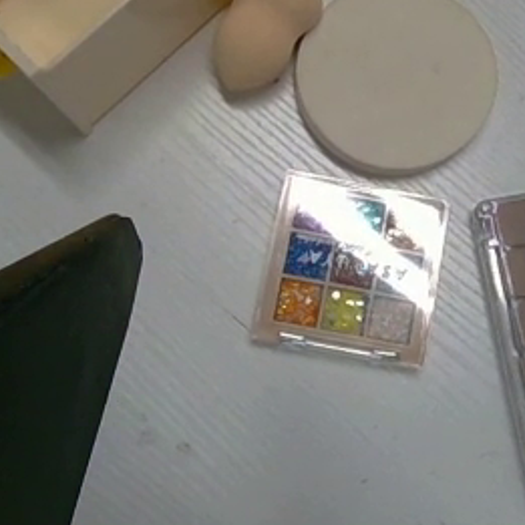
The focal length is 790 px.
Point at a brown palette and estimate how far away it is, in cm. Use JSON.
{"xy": [513, 228], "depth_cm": 33.6}
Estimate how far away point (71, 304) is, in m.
0.118
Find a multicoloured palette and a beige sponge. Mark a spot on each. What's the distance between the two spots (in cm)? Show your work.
Multicoloured palette: pixel (353, 268), depth ≈ 32.7 cm
Beige sponge: pixel (278, 7), depth ≈ 32.4 cm
Difference across the image ≈ 11.2 cm
Depth difference = 32.7 − 32.4 = 0.3 cm
Distance = √(difference across the image² + depth difference²) = √(11.2² + 0.3²) = 11.2 cm
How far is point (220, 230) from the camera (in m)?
0.330
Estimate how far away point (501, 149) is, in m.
0.353
